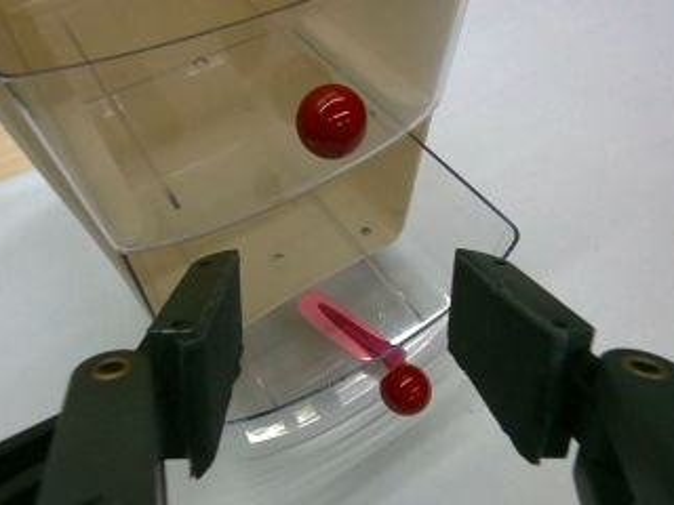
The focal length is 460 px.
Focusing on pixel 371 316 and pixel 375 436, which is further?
pixel 371 316

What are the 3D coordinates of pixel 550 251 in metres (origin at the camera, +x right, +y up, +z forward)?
(0.122, 0.001, 0.269)

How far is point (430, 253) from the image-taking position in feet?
0.867

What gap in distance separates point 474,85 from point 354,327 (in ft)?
0.747

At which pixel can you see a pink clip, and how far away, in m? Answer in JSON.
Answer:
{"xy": [348, 327], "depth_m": 0.232}

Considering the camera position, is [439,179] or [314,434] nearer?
[314,434]

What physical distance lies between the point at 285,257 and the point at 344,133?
0.434 ft

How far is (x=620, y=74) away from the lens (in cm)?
36.9

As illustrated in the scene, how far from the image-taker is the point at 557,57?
378 millimetres

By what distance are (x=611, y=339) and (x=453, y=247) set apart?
0.091 m

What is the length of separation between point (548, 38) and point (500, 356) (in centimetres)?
39.6

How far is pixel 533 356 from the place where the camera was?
0.076 metres

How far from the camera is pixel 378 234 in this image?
0.243 m

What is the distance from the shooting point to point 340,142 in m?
0.108

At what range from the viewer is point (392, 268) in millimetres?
258

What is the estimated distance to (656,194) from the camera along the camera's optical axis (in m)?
0.297

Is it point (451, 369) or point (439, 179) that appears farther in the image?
point (439, 179)

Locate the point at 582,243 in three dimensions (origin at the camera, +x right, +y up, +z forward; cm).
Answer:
(14.2, 0.5, 27.4)

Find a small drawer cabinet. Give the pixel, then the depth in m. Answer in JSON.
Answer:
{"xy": [409, 198], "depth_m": 0.218}

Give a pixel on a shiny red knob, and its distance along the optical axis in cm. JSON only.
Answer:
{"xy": [405, 388], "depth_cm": 15.4}
